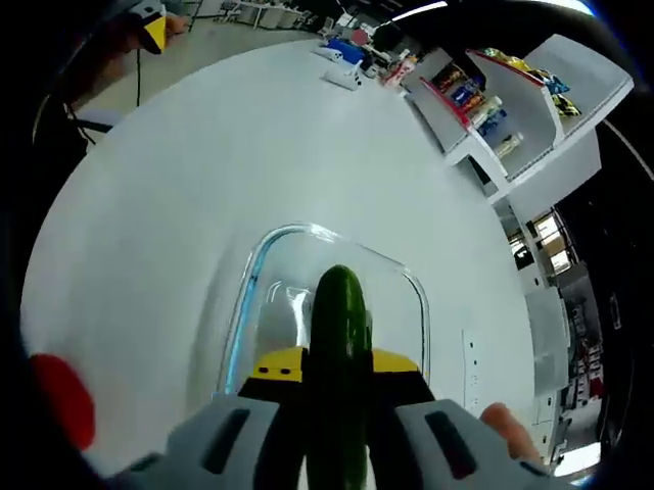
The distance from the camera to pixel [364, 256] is 24 centimeters.
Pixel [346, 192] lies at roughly 27 centimeters from the camera.
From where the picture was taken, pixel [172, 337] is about 11 centimeters away.
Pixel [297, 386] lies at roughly 7 centimeters from the camera.
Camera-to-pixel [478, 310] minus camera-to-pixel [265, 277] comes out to 17 centimeters.
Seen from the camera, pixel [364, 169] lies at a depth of 32 centimeters.
